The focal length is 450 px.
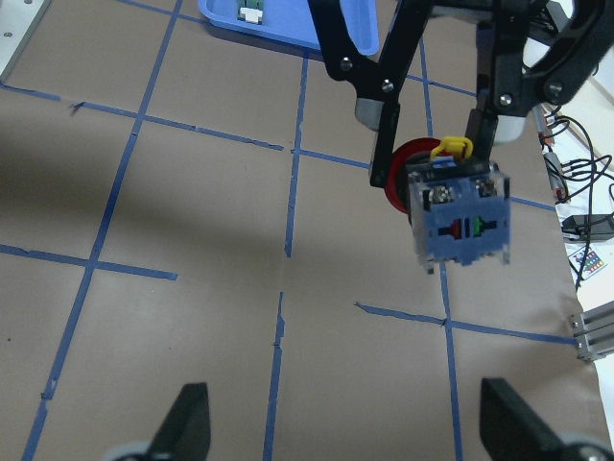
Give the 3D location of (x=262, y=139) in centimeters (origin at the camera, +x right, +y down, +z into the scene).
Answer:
(-7.3, -14.2, 69.8)

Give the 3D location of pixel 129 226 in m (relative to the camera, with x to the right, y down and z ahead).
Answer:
(-0.233, -0.006, 0.577)

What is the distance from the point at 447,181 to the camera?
16.2cm

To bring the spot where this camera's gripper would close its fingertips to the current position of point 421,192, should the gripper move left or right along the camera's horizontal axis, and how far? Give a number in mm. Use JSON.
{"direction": "right", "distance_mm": 29}

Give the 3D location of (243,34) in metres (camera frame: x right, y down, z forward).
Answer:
(-0.118, -0.351, 0.797)

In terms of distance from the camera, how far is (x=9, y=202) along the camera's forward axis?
0.552 m

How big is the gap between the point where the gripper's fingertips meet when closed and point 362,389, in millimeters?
423

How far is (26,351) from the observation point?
0.482 m

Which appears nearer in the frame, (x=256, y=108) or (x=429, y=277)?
(x=429, y=277)

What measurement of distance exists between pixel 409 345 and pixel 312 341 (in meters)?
0.135

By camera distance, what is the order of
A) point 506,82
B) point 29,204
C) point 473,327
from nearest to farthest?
1. point 506,82
2. point 29,204
3. point 473,327

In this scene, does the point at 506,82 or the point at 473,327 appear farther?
the point at 473,327

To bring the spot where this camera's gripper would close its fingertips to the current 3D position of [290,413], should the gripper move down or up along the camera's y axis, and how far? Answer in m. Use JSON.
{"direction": "down", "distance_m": 0.156}

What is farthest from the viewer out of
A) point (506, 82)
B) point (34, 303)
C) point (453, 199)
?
point (34, 303)

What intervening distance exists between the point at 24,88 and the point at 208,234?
343 mm

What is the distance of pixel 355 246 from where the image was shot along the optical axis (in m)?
0.650

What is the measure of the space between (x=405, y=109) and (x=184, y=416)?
0.769 m

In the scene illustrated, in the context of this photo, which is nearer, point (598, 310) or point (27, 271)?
point (27, 271)

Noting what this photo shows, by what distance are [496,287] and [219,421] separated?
44.4 centimetres

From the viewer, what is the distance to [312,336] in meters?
0.571

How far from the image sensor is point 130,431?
1.550ft

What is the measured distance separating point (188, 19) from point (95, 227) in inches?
16.83

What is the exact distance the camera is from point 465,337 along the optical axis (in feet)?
2.055

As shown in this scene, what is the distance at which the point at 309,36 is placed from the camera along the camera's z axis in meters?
0.840

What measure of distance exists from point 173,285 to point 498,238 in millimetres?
468

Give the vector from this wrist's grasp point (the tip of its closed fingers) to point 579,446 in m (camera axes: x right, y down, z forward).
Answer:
(0.053, -0.006, -0.055)

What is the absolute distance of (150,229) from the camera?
22.95 inches
